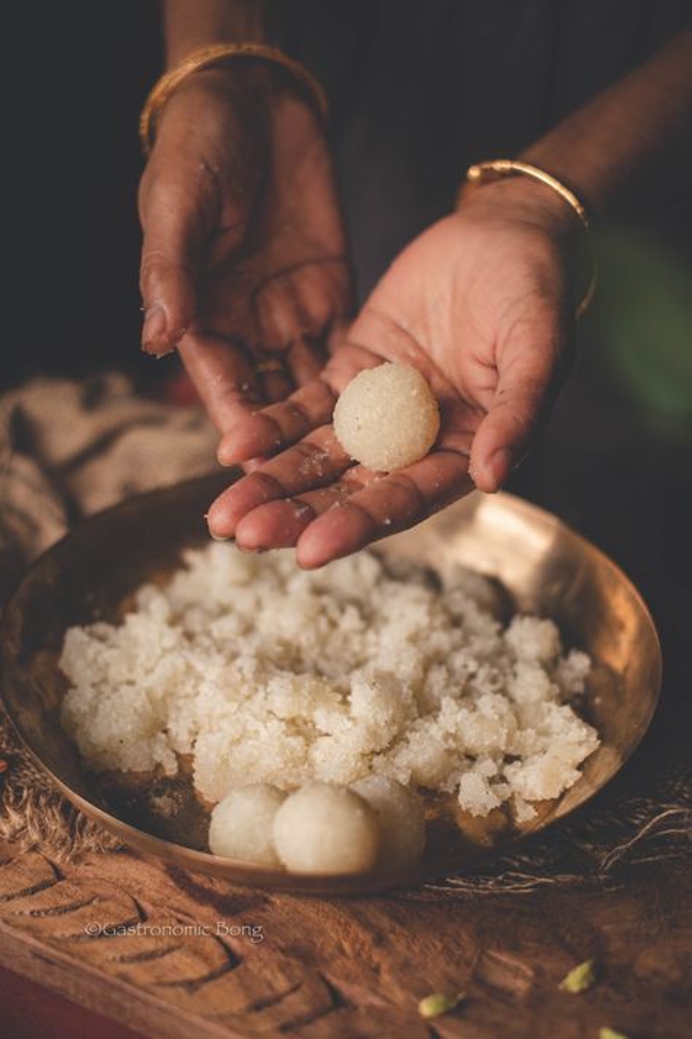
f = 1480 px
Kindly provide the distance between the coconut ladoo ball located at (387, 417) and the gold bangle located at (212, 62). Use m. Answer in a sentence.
The distance separating the coconut ladoo ball located at (387, 417) and the gold bangle located at (212, 62) is roughly 0.196 m.
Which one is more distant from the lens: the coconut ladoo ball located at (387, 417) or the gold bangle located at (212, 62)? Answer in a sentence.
For the coconut ladoo ball located at (387, 417) versus the gold bangle located at (212, 62), the deeper object is the gold bangle.
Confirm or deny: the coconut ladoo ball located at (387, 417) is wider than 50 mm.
Nope.
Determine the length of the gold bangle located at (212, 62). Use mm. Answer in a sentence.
The actual length of the gold bangle located at (212, 62) is close to 67 mm.
